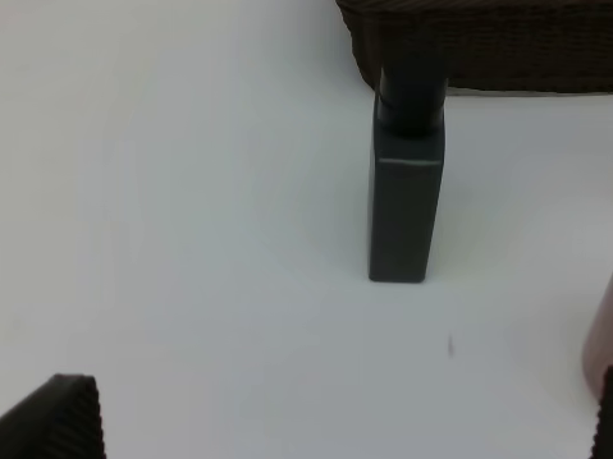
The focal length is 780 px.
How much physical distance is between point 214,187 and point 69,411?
400 mm

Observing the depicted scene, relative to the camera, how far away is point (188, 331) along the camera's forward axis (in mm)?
434

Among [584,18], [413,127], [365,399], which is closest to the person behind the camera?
[413,127]

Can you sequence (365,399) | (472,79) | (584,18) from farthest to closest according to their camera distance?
1. (472,79)
2. (584,18)
3. (365,399)

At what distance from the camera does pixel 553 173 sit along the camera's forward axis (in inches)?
19.53

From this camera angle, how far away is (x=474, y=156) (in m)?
0.51

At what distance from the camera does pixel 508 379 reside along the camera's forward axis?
41.0 centimetres

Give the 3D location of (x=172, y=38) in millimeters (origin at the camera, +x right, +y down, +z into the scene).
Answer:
(-102, -146, 592)

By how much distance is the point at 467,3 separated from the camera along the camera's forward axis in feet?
1.47

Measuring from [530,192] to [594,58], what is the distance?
0.10 m

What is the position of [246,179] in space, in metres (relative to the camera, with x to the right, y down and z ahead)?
(-0.039, -0.032, 0.502)

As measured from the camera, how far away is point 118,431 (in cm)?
39.9

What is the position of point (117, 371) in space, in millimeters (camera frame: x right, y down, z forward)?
(-100, 75, 421)

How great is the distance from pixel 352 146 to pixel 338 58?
0.09 meters

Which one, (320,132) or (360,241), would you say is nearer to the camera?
(360,241)

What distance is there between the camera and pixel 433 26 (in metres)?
0.47

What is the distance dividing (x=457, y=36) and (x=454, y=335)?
0.19 m

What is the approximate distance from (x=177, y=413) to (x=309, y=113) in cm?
23.0

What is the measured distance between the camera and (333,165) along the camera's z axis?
0.51 metres

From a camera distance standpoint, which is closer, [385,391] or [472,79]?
[385,391]

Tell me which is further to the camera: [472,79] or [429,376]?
[472,79]

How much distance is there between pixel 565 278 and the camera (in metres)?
0.45

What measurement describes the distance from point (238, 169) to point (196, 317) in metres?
0.11
